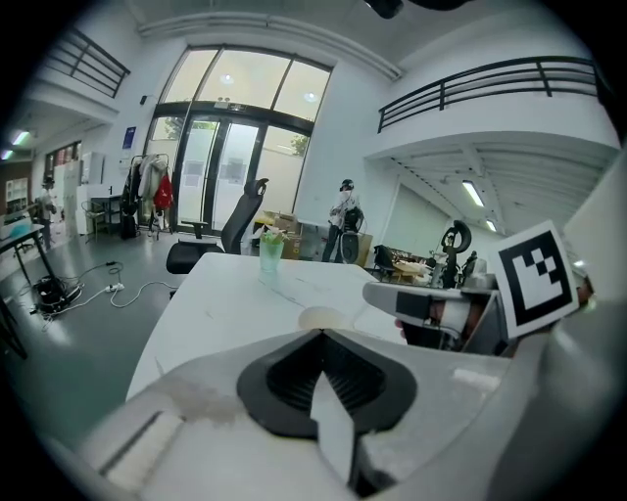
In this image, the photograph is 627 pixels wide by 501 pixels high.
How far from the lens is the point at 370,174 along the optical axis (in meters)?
2.727

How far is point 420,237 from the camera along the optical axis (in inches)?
147.74

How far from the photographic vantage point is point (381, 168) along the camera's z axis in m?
2.726

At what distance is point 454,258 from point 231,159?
10.787 feet

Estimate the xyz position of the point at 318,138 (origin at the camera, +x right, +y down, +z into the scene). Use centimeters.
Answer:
(4.8, -208.3, 227.7)

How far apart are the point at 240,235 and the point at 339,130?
105.40 inches

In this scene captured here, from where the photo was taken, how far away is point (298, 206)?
8.778 ft

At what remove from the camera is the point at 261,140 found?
225.6 cm

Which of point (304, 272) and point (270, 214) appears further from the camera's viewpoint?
point (270, 214)

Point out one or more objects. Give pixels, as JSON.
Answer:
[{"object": "cup", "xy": [322, 317]}]

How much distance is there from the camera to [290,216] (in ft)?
8.246

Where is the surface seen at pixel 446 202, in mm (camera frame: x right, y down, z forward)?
(3928, -1561, 3491)

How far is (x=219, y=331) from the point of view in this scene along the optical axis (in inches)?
8.61

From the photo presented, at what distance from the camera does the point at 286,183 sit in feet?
8.852

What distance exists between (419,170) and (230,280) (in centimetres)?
381.5

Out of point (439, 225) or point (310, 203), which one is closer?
point (310, 203)

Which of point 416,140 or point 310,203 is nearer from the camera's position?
point 416,140

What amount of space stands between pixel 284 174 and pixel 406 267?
3.469 metres
